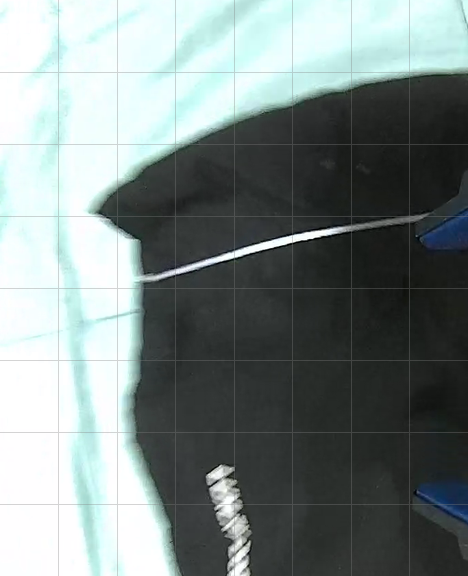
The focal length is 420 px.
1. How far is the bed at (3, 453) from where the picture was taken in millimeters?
roughly 380 mm
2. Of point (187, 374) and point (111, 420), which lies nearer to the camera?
point (187, 374)
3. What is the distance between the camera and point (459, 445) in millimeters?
roughly 159 mm
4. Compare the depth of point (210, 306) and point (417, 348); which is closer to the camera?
point (417, 348)
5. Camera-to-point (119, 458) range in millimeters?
roughly 310 mm
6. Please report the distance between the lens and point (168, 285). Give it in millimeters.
roughly 235 mm
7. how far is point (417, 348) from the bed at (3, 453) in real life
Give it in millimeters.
roughly 417 mm
